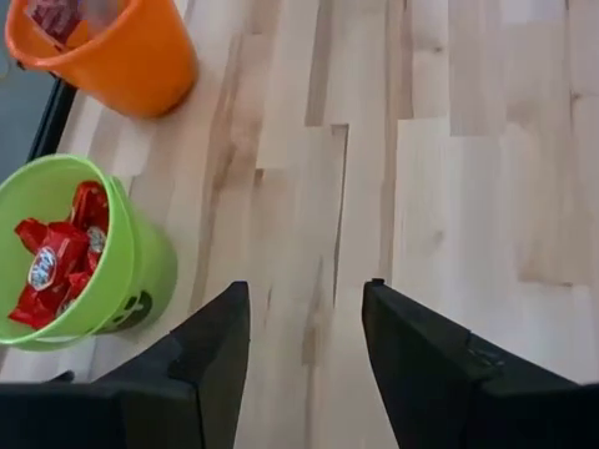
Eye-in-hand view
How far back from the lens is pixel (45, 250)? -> 31.1 centimeters
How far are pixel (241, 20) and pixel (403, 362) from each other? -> 47.9 centimeters
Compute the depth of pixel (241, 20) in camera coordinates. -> 47.0 centimeters
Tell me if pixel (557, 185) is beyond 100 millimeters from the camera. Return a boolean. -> true
